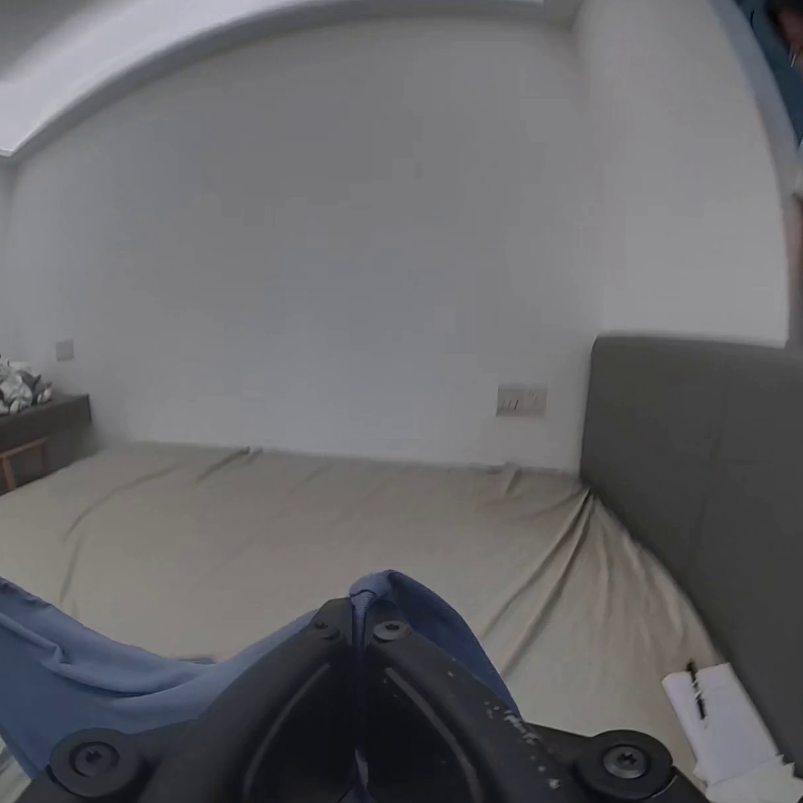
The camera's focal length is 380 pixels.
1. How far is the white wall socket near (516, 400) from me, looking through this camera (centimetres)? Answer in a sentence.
I'd say 126.5 cm.
